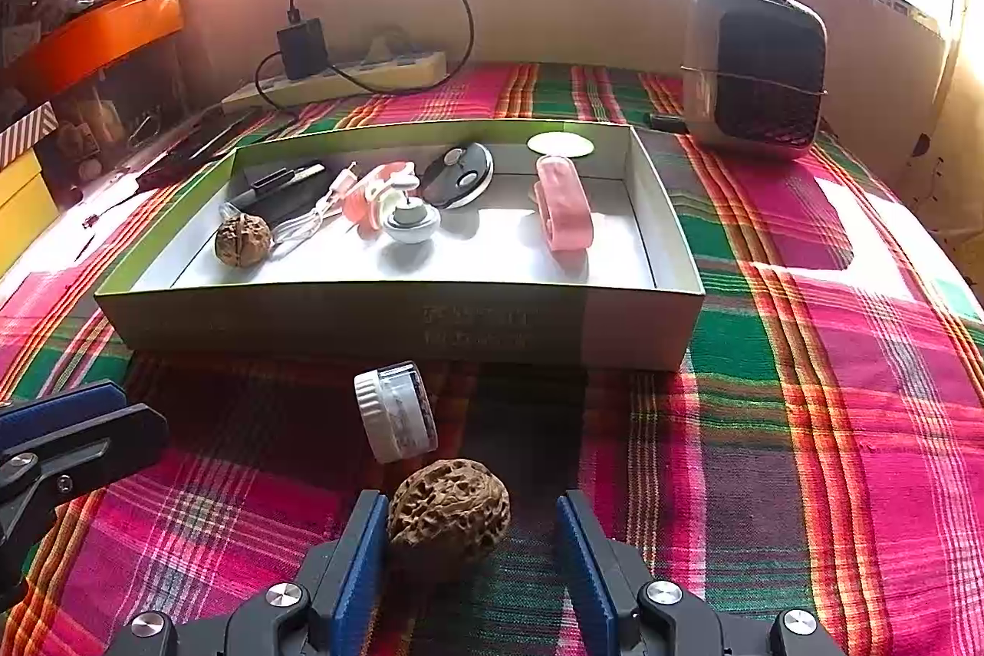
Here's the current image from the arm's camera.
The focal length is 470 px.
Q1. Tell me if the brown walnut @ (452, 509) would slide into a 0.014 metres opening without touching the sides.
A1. no

